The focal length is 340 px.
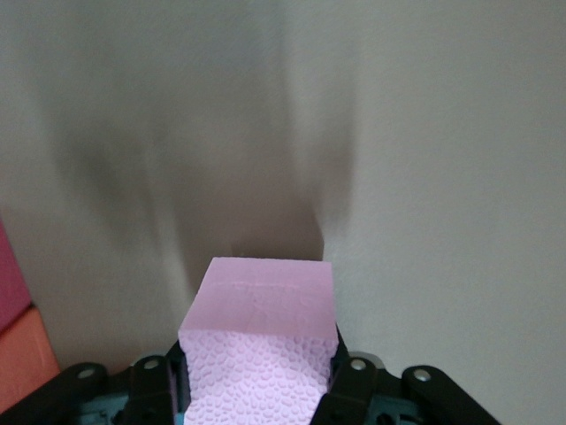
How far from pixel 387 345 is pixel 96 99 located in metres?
0.205

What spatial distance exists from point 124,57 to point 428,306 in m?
0.202

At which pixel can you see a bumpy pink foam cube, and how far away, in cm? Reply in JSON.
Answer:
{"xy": [259, 351], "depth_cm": 11.7}

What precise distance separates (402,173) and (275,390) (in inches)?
4.50

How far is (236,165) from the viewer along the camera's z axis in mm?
164

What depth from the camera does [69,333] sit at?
0.195 m

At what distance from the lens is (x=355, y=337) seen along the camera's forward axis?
0.205m

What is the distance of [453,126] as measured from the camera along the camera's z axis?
163mm

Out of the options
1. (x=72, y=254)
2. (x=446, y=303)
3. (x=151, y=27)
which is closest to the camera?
(x=151, y=27)

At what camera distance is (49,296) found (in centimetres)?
18.6

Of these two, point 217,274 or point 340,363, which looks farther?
point 217,274

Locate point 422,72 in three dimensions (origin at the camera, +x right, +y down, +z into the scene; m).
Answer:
(0.061, -0.065, 0.153)

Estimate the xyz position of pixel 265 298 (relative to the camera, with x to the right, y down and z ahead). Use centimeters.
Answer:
(-0.8, 3.2, 13.3)

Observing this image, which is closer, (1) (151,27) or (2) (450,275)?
(1) (151,27)

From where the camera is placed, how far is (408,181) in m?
0.171

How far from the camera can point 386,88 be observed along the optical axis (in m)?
0.155

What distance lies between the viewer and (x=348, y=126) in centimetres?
16.0

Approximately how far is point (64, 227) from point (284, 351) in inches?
5.14
